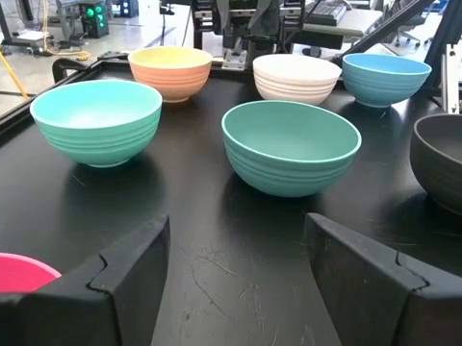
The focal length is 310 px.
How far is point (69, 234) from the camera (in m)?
0.298
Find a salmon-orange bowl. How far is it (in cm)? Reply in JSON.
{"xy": [181, 75], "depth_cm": 50.8}
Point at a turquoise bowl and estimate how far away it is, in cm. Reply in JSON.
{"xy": [292, 142], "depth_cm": 41.0}
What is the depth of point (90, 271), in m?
0.066
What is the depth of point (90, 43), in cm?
445.1
